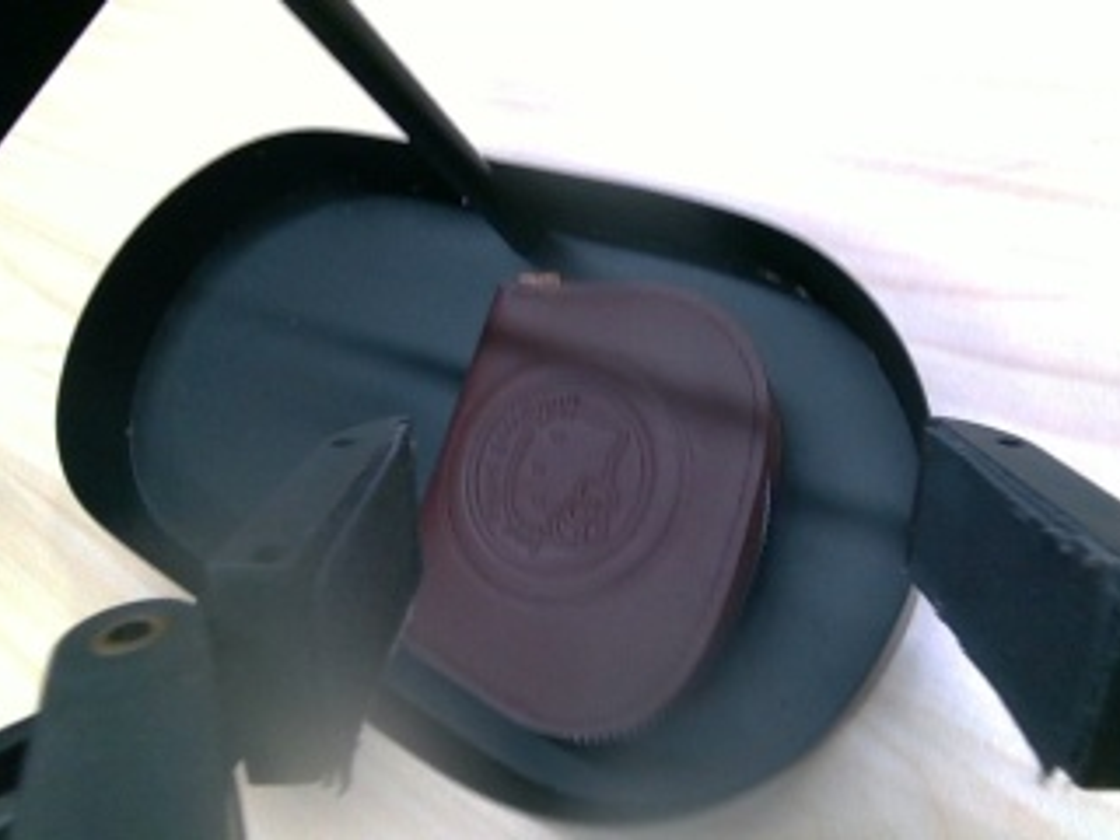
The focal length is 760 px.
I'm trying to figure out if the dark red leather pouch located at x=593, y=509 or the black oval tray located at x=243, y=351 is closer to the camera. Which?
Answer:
The dark red leather pouch is nearer the lens.
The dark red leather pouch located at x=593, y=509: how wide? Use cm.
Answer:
Best guess: 8.3 cm.
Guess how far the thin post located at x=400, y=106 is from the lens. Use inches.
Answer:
I'd say 7.5 in.
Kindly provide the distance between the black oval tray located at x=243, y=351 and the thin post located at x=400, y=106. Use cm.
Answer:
About 13.7 cm.
